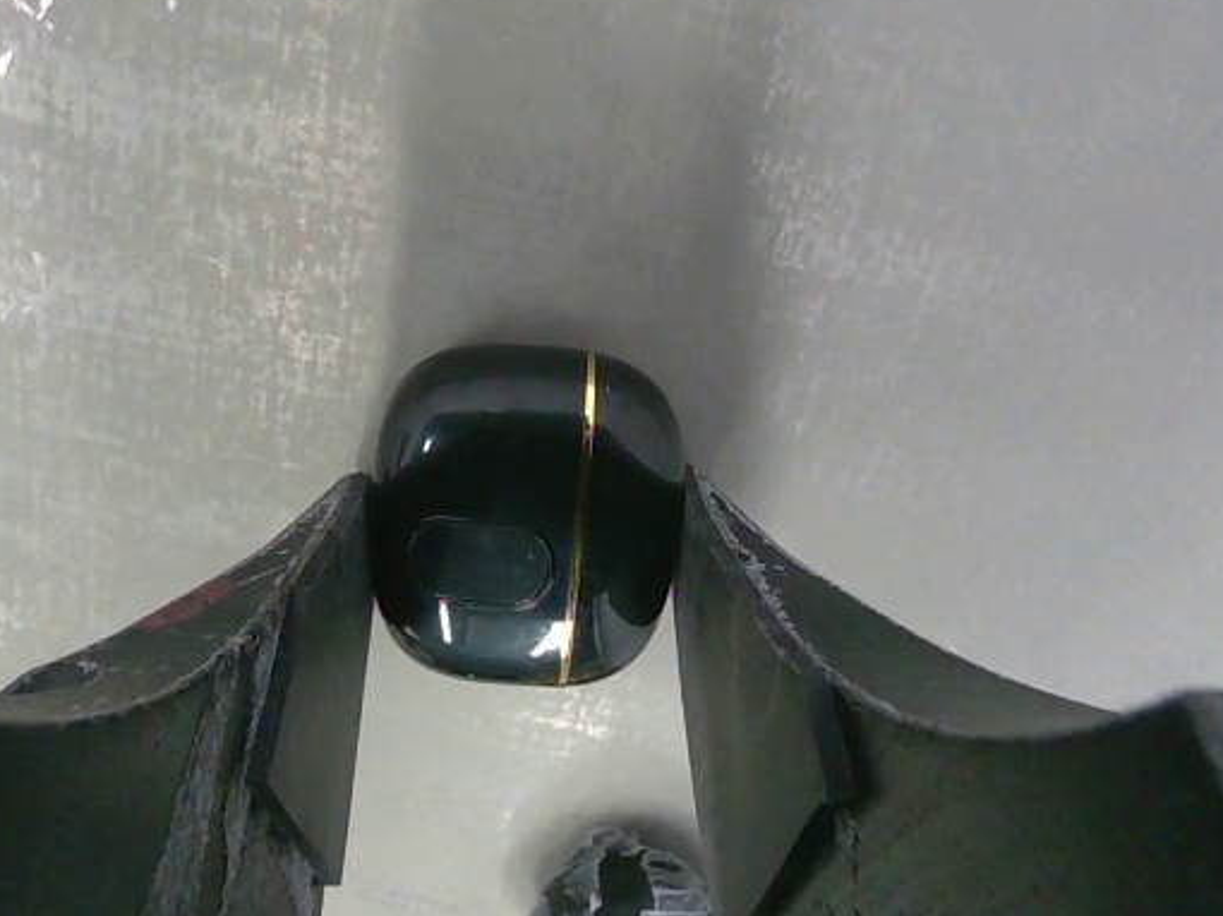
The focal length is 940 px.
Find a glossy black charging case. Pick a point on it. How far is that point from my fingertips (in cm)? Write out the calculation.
Where the fingertips would meet: pixel (530, 502), depth ≈ 14.9 cm
Glossy black charging case: pixel (526, 516), depth ≈ 12.8 cm
Forward = object depth − fingertip depth = 12.8 − 14.9 = -2.1 cm
Right of the fingertips ≈ 0.0 cm
Down from the fingertips ≈ -0.1 cm
Distance = √(forward² + right² + down²) = √((-2.1)² + 0.0² + (-0.1)²) = 2.1 cm
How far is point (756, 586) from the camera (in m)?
0.099
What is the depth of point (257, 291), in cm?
13.9
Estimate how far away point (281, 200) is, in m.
0.133
